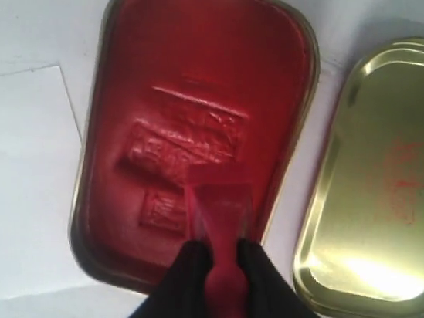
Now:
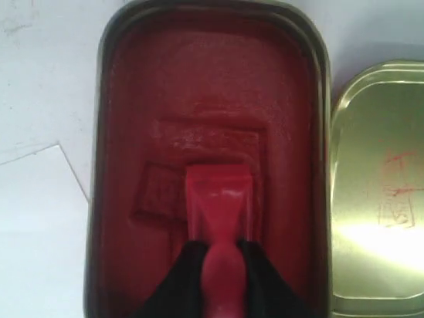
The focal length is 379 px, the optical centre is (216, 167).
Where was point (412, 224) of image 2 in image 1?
[410, 221]
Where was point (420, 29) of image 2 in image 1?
out of view
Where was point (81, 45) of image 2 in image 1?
out of view
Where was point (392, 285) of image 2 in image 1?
[379, 284]
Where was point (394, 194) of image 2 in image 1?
[397, 185]
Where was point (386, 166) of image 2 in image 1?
[393, 153]
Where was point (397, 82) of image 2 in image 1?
[419, 63]
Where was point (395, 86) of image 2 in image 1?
[416, 68]
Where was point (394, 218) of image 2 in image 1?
[393, 211]
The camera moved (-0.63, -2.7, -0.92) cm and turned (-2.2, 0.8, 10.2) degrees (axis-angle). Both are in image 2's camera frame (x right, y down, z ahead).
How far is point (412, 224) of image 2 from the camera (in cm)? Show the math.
Same point in image 1: (410, 221)
Lens distortion: small
Corrected for the turn = (410, 221) rotated by (2.2, -0.8, -10.2) degrees = (408, 172)
Parallax in y = 172 - 224 = -52 px
Pixels from centre = 172 - 167 = 5 px
Depth = (focal length * move down - pixels from centre * move ahead) / parallax = (379 * (-2.7) - 5 * (-0.92)) / (-52) = (-1023.3 - (-4.6)) / (-52) = -1018.7 / (-52) = 19.6 cm
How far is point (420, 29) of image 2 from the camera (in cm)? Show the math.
Same point in image 1: out of view, so can't triangulate
Estimated depth ~ 16.9 cm
